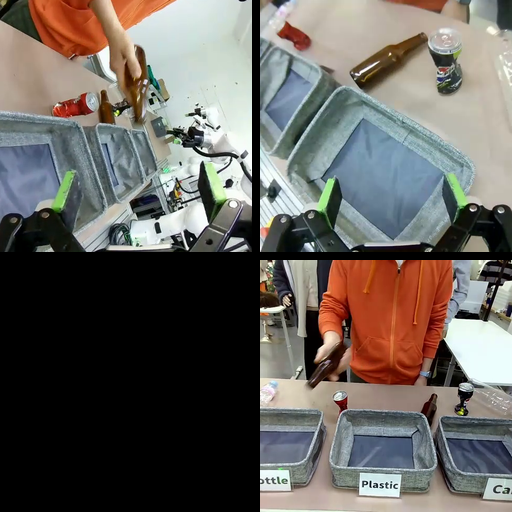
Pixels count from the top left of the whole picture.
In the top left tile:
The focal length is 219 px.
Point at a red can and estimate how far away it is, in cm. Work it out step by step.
Location: (77, 106)
Edges: (52, 113), (97, 100)
Size in the image = sqrt((97 - 52)^2 + (113 - 100)^2) = 47 px
Physical size: about 12.6 cm
Distance from the camera = focal length * physical size / size in the image = 219 * 12.6 / 47 = 58.7 cm
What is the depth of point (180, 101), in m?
3.429
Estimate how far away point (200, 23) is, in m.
2.636
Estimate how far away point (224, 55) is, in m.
3.107
